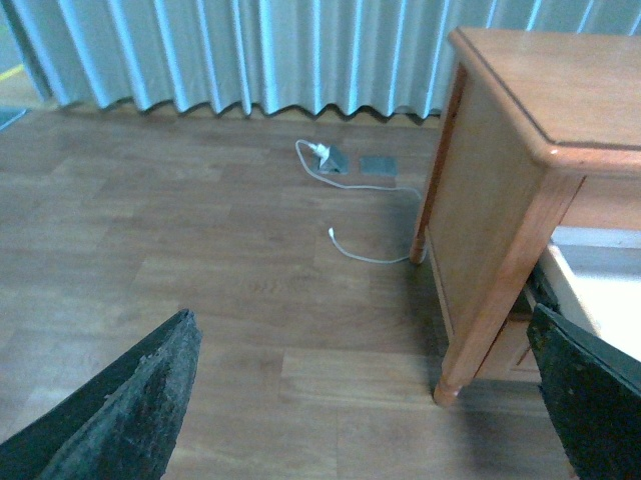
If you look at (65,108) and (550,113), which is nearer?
(550,113)

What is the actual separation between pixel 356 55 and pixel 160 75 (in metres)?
0.729

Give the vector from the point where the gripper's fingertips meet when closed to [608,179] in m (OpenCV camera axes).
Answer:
(0.253, -0.079, 0.259)

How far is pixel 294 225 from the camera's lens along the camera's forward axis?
1085 millimetres

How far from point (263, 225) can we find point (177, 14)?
828mm

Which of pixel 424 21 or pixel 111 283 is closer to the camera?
pixel 111 283

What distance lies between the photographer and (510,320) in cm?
51.0

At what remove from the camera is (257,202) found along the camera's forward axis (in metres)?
1.160

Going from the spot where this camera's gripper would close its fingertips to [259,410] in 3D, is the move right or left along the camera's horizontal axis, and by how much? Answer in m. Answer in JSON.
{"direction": "left", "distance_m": 0.115}

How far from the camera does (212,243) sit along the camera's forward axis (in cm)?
102.0

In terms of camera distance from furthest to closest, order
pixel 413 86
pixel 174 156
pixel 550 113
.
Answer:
pixel 413 86, pixel 174 156, pixel 550 113

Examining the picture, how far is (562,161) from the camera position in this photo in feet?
1.111

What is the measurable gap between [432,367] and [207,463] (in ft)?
1.408

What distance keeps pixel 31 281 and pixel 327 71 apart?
3.792 feet

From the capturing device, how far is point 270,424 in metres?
0.672

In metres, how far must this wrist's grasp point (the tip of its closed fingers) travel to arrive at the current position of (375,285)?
0.835

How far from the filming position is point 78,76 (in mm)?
1492

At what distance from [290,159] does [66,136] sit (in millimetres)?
824

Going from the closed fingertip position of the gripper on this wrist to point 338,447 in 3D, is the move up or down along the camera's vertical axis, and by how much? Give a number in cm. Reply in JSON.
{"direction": "down", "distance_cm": 31.0}

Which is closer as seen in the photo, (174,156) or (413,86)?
(174,156)

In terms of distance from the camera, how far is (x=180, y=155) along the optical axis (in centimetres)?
134.9

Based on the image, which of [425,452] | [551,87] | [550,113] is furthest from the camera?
[425,452]

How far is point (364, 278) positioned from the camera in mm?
941

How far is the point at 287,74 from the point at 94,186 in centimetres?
78.8

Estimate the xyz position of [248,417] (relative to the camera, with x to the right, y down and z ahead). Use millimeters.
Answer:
(-122, 294, 680)

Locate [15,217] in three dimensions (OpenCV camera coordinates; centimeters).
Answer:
(-82.3, -7.7, 106.9)

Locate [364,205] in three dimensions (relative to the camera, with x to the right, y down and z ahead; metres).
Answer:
(0.127, -0.118, 1.165)
